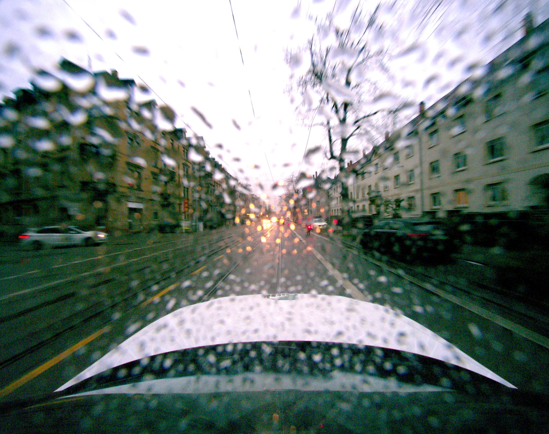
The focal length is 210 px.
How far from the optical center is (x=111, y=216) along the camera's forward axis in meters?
21.2

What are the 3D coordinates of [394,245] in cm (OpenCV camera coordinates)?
(426, 107, 750)

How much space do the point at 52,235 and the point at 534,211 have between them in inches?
1223

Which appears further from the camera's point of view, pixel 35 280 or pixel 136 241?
pixel 136 241

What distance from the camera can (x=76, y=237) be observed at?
14856 mm

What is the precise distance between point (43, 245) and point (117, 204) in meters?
8.25

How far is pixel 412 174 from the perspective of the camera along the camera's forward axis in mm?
23332

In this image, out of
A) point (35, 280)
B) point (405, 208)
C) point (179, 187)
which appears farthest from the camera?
point (179, 187)

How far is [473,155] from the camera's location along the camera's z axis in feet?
51.7

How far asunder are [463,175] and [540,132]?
16.5m

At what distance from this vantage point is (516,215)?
831 cm

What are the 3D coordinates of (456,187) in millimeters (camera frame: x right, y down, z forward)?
(15051, -2343, 17351)

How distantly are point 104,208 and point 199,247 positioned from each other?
16.2 metres

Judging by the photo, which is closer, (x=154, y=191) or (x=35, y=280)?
(x=35, y=280)

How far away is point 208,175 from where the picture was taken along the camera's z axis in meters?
45.9

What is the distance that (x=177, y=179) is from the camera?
34.6m

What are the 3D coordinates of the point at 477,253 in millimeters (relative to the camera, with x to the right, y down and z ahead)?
(7279, 1343, 7489)

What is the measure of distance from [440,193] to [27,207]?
44.9 metres

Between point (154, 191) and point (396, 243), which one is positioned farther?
point (154, 191)

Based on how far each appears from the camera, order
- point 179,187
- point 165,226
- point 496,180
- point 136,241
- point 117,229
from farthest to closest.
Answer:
point 179,187, point 165,226, point 117,229, point 136,241, point 496,180

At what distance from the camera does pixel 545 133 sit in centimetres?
372

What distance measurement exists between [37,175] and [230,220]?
97.3 ft

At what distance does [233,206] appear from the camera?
48.5 meters
